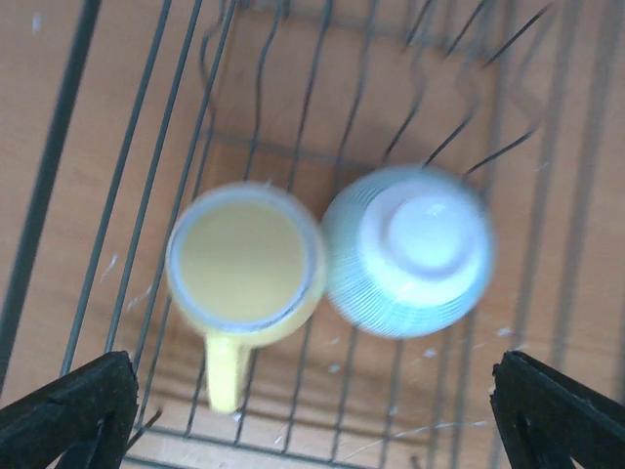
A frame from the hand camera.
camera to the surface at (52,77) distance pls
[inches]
It's roughly 10.8 in from the lens.
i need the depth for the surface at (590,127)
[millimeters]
Around 289 mm.
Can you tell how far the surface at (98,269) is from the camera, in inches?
Looks like 10.3 in.
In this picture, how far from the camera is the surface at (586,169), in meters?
It's roughly 0.285 m from the lens.
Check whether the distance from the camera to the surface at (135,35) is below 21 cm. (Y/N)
N
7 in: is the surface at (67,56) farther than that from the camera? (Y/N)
Y
